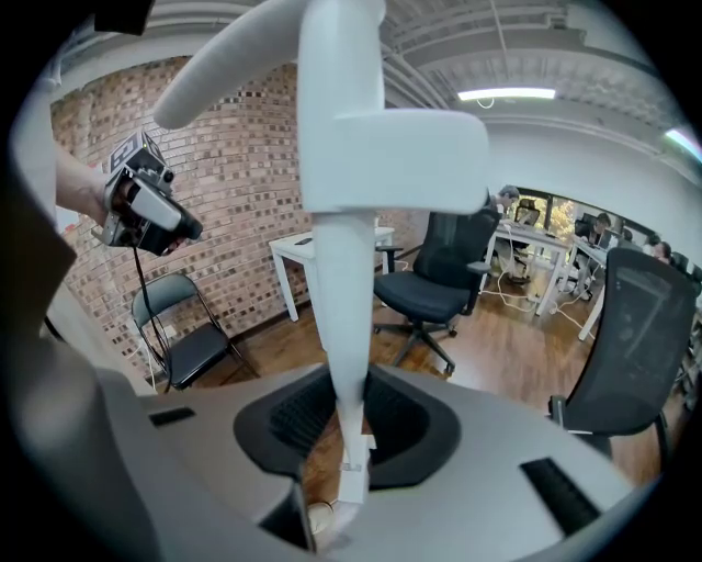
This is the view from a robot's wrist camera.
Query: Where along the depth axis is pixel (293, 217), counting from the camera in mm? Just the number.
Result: 1316
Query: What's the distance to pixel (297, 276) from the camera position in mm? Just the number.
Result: 1519
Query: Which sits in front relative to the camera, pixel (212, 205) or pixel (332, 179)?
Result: pixel (332, 179)
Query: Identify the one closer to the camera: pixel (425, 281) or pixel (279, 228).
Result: pixel (425, 281)
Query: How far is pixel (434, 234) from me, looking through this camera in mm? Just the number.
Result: 1114
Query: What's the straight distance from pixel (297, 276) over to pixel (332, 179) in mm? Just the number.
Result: 1550
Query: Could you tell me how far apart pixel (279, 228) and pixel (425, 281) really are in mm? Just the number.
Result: 1179
